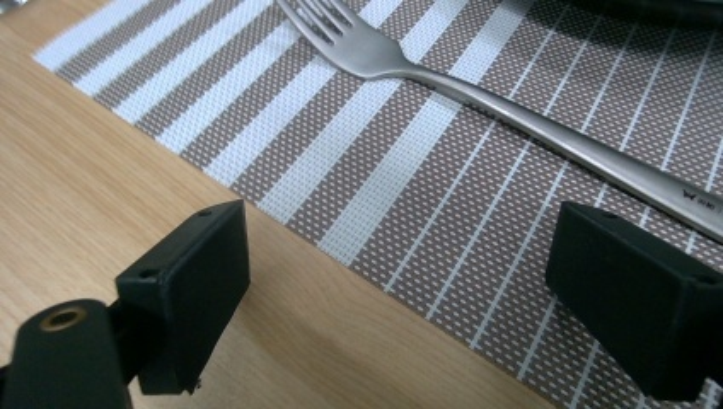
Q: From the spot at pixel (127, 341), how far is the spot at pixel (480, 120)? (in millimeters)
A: around 113mm
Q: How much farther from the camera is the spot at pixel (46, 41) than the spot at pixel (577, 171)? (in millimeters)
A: around 33mm
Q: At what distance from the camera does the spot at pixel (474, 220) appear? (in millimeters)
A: around 108mm
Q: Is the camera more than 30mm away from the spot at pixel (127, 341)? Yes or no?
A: yes
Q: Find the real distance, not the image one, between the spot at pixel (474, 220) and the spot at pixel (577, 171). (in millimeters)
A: around 37mm
